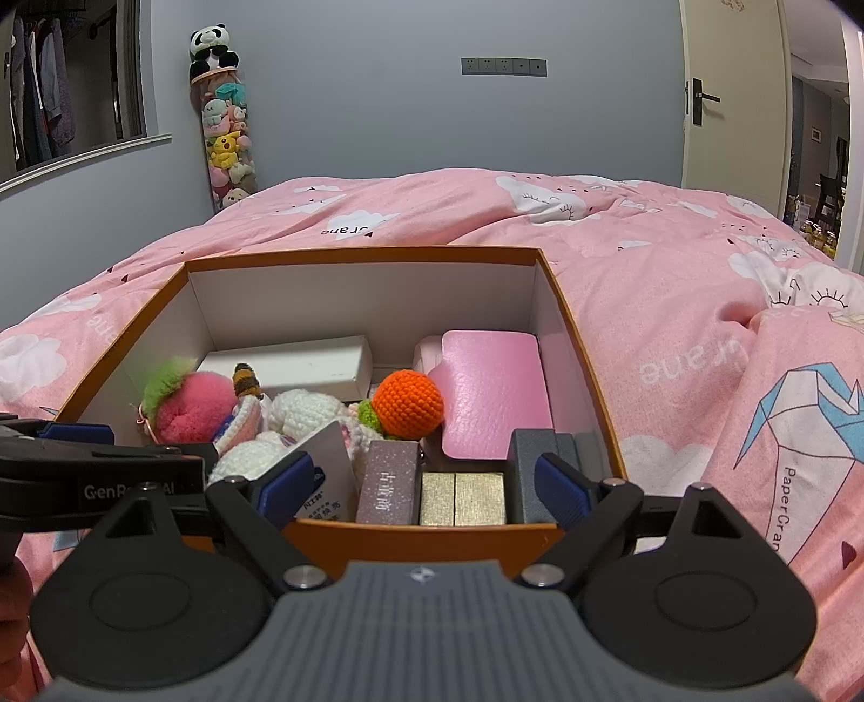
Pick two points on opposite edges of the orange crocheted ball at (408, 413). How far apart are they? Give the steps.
True span ≈ 4.3 cm
Opposite edges: (379, 384), (430, 434)
Apparent span = √((430 − 379)² + (434 − 384)²) = 71 px
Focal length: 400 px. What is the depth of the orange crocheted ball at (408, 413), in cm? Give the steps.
Distance = focal length × true span / apparent span = 400 × 4.3 / 71 = 24.2 cm
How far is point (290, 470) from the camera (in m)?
0.113
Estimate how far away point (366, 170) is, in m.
1.965
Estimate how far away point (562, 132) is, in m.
1.736
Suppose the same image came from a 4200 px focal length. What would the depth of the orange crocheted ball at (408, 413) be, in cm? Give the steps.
Distance = focal length × true span / apparent span = 4200 × 4.3 / 71 = 254.4 cm
